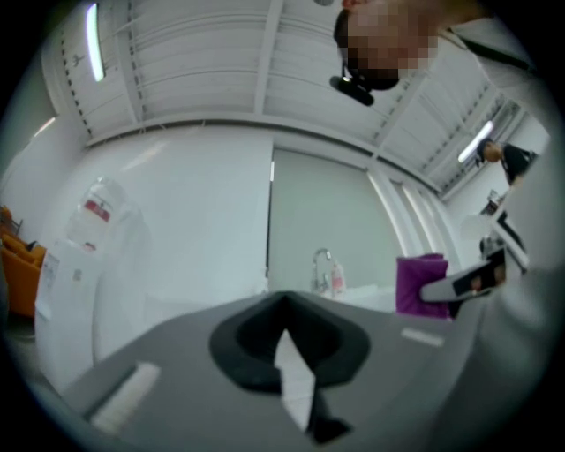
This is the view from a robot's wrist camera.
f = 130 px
1. How much distance separates the camera from pixel (365, 224)? Reply in plain English.
Seen from the camera, pixel (365, 224) lies at a depth of 1309 mm.
2. Pixel (222, 281) closer than 1100 mm to the lens?
yes
3. How far is pixel (233, 236) away from pixel (164, 241)? Reply in plain English.
The segment joining pixel (233, 236) and pixel (164, 241) has a length of 442 mm.
4. Looking at this photo, what's the depth of pixel (241, 288)? Reply in plain English.
The camera is separated from pixel (241, 288) by 631 mm.
5. Compute the norm of the vector from pixel (406, 232) to pixel (241, 288). Reply in plain English.
As the crow flies, pixel (406, 232) to pixel (241, 288) is 1812 mm.
6. Camera-to-pixel (406, 232) range? Reply in plain English.
Pixel (406, 232) is at a depth of 1256 mm.
7. How far does pixel (164, 241) lie from the point of view of this shot? Reply in plain English.
The camera sees pixel (164, 241) at a depth of 646 mm.
